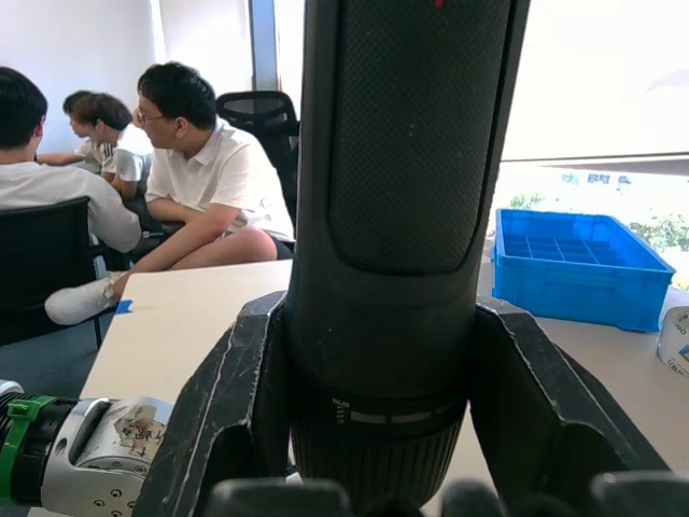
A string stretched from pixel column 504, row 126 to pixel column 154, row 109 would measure 51.6 inches.
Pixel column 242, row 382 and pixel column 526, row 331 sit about 1.9 inches from each other.
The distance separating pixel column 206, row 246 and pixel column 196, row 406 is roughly 45.1 inches.
